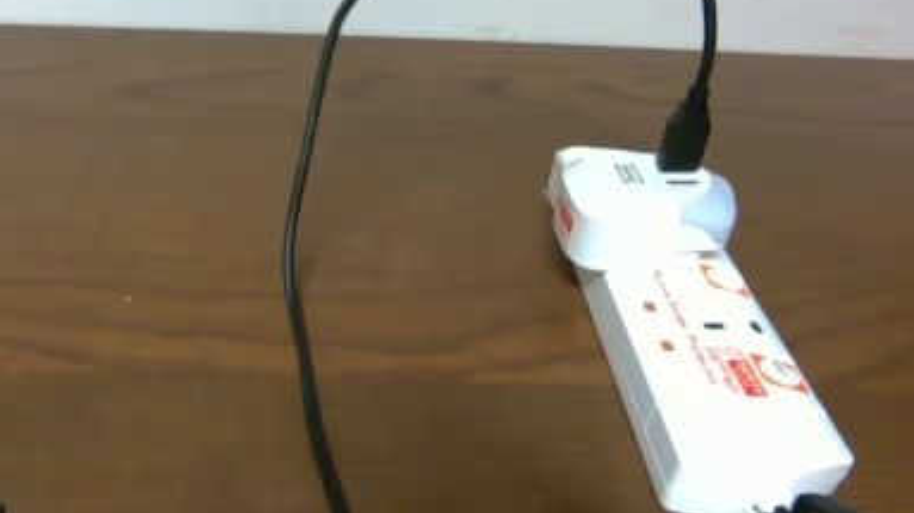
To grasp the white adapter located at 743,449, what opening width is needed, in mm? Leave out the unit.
63

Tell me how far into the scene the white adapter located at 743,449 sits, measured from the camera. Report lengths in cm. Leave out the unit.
25.2

